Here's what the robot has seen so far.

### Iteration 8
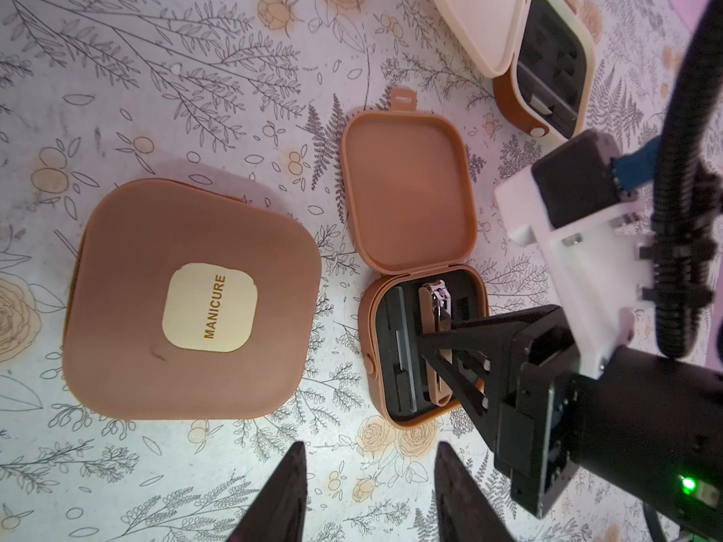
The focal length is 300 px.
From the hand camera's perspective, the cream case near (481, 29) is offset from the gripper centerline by 14 cm up.

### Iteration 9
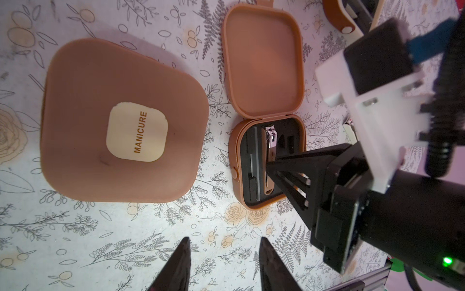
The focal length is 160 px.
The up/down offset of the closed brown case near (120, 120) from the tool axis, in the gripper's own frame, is 5 cm up.
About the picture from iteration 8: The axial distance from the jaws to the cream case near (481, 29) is 21 cm.

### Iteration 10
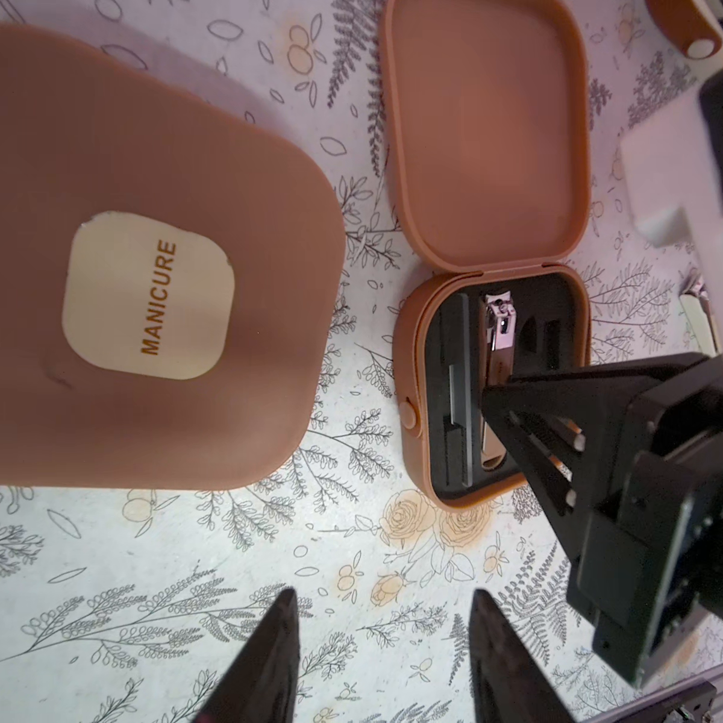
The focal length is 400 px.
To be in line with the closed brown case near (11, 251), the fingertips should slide 9 cm to the left.
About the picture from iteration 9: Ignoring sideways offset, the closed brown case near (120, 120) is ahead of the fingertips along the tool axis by 5 cm.
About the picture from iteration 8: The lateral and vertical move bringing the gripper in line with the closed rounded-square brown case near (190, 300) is 9 cm to the left and 1 cm up.

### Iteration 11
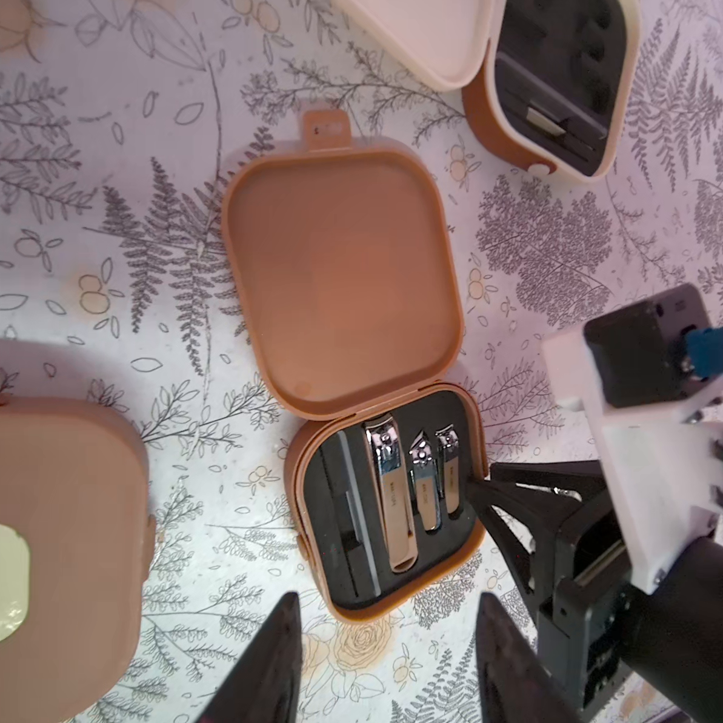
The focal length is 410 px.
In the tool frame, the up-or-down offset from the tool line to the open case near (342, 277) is 4 cm up.
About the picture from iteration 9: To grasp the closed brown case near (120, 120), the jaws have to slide left.

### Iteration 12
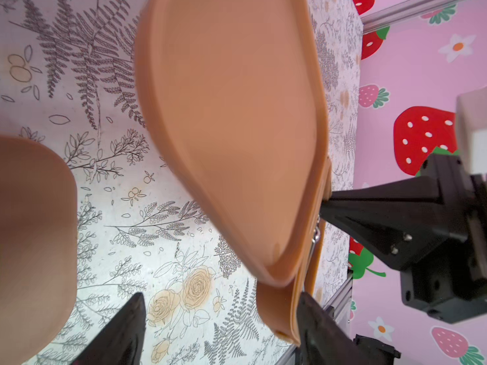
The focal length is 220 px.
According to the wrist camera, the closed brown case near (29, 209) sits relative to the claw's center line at 3 cm up.
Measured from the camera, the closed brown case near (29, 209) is 10 cm away.

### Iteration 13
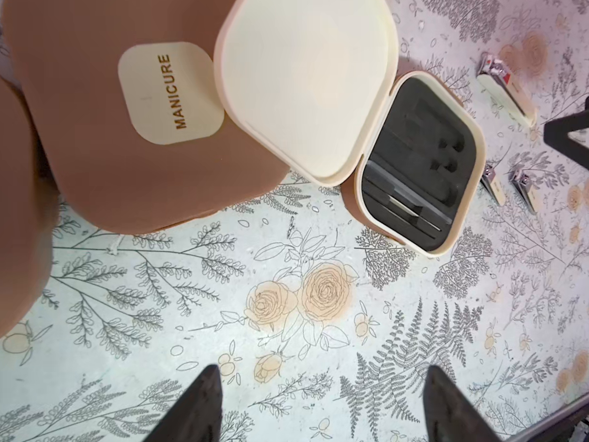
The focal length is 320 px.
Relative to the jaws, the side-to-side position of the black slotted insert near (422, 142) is 7 cm to the right.
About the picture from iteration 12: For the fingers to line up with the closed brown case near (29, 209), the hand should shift 9 cm to the left.
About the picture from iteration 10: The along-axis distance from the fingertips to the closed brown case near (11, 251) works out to 4 cm.
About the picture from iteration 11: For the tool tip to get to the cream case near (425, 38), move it 1 cm to the right, 13 cm up and 15 cm forward.
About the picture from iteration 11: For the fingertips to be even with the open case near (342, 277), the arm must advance 12 cm.
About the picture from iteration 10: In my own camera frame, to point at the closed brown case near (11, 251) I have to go up.
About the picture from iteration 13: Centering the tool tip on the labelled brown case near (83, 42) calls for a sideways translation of 9 cm to the left.
